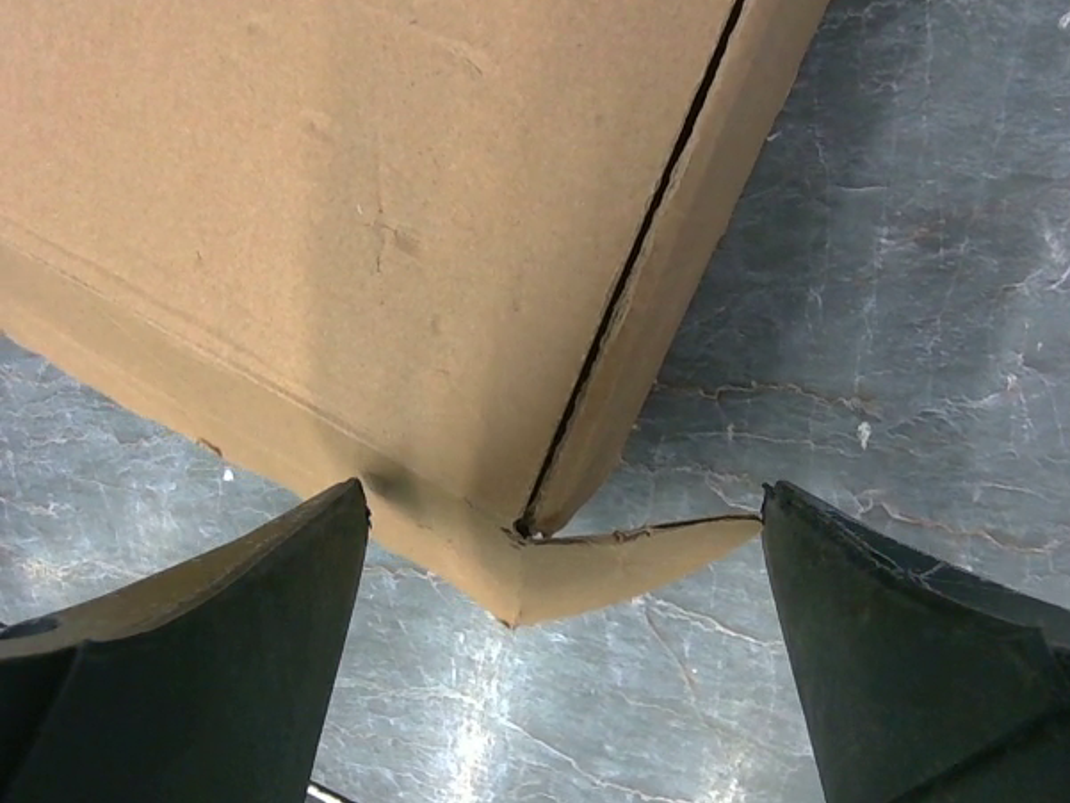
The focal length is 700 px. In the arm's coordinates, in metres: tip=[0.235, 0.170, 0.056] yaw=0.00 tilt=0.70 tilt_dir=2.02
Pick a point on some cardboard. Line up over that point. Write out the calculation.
Cardboard: at (385, 239)
Where the gripper would land: (561, 499)
Gap right in the image ≈ -0.024 m
Gap up in the image ≈ 0.054 m
Image right, in the arm's axes = (cos(yaw), sin(yaw)) = (cos(0.00), sin(0.00)) = (1.000, 0.000)
Image up, in the arm's axes = (-sin(yaw), cos(yaw)) = (0.000, 1.000)
Move = gap right * image right + gap up * image up = -0.024 * (1.000, 0.000) + 0.054 * (0.000, 1.000) = (-0.024, 0.054) m
New position = tip + move = (0.235, 0.170) + (-0.024, 0.054) = (0.211, 0.224) m
Distance to move = sqrt((-0.024)^2 + 0.054^2) = 0.059 m
Lined up already (within 0.02 m)? 0.059 >= 0.02, so no
